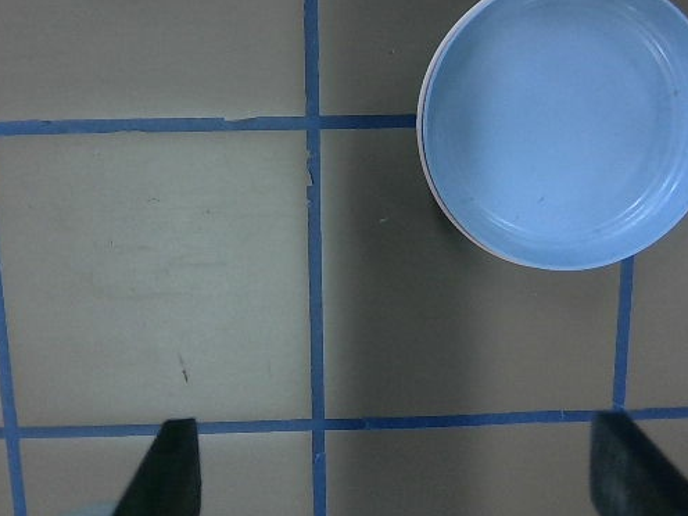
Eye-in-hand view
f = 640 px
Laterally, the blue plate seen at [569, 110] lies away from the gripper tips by 15.1 cm to the right.
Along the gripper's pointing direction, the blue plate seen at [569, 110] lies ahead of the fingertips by 32.0 cm.
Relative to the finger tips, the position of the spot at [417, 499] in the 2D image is lower.
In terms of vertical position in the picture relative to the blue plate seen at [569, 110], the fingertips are further down.
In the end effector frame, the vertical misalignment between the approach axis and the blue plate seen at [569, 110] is 8.7 cm up.
